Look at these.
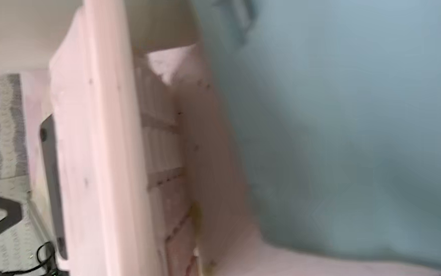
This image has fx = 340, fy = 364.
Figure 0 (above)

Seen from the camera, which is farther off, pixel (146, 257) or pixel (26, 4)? Looking at pixel (146, 257) and pixel (26, 4), the one further back is pixel (26, 4).
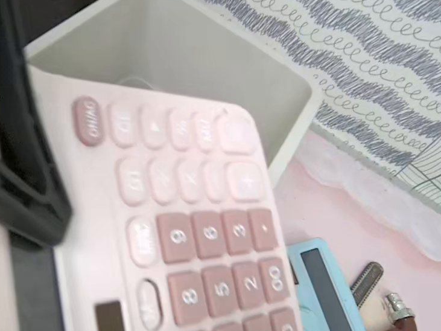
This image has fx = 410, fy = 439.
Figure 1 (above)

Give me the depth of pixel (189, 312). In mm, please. Pixel (189, 312) sits 141 mm from the camera.
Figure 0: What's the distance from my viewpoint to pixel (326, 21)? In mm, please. The estimated depth of pixel (326, 21) from the camera is 70 mm.
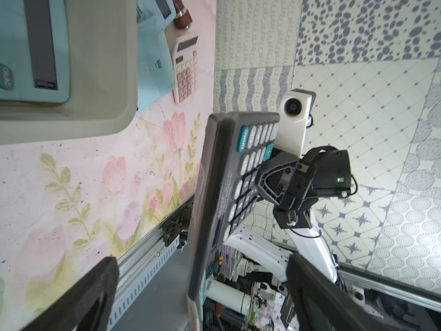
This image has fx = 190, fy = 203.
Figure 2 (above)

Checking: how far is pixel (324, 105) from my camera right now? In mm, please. In camera coordinates, pixel (324, 105) has a depth of 644 mm.
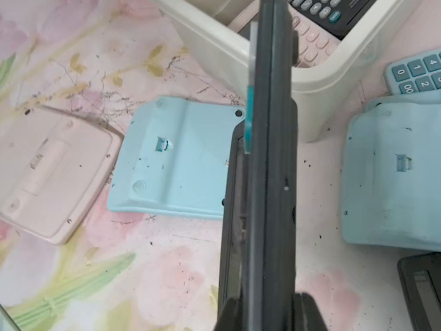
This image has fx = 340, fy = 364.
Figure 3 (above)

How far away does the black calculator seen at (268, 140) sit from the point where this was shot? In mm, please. The range from the camera to the black calculator seen at (268, 140) is 85 mm.
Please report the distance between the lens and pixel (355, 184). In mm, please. From the lens, pixel (355, 184) is about 301 mm away.
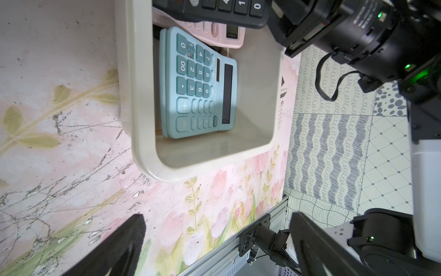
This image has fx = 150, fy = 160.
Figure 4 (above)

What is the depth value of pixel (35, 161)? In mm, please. Relative to the camera, pixel (35, 161) sits at a depth of 168 mm.
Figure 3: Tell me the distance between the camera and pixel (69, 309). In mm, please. Seen from the camera, pixel (69, 309) lies at a depth of 351 mm.
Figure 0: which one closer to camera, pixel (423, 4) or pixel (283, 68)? Comparing pixel (423, 4) with pixel (283, 68), the nearer to the camera is pixel (423, 4).
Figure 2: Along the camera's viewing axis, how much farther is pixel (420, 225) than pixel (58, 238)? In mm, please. Taking pixel (58, 238) as the reference, pixel (420, 225) is farther away by 399 mm.
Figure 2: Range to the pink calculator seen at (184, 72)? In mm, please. The picture puts the pink calculator seen at (184, 72) at a depth of 453 mm.
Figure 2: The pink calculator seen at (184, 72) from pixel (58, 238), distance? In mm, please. A straight line from the pink calculator seen at (184, 72) to pixel (58, 238) would be 404 mm long.
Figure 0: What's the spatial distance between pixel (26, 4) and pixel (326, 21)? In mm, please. In the real scene, pixel (26, 4) and pixel (326, 21) are separated by 84 mm, point to point.
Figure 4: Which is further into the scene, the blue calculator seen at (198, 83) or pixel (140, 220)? Of the blue calculator seen at (198, 83) and pixel (140, 220), the one sitting further away is the blue calculator seen at (198, 83).
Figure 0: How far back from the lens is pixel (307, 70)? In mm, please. Pixel (307, 70) has a depth from the camera of 75 mm.
